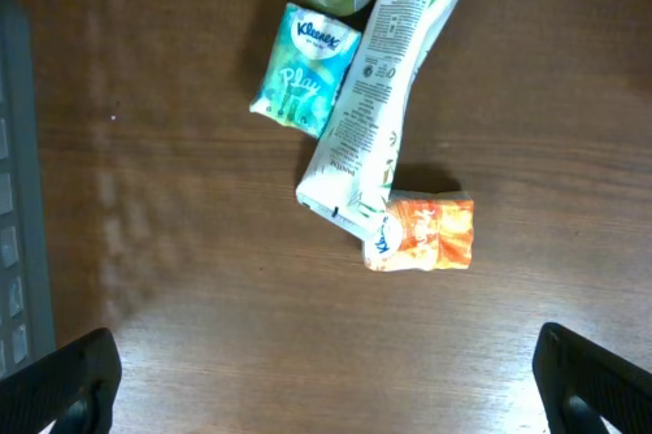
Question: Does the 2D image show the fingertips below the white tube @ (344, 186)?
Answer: Yes.

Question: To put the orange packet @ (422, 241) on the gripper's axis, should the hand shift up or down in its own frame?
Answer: Down.

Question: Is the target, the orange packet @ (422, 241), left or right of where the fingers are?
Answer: Right.

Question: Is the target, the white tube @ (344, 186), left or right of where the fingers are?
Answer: Right.

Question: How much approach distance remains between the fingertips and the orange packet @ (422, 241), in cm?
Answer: Roughly 18.0 cm.

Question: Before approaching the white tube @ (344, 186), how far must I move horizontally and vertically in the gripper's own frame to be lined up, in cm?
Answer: 1.0 cm right, 4.2 cm down.

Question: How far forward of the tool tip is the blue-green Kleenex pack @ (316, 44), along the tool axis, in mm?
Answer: Roughly 212 mm.

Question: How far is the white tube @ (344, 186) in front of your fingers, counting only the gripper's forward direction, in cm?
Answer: Roughly 18.5 cm.

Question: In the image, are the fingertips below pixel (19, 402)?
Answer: No.

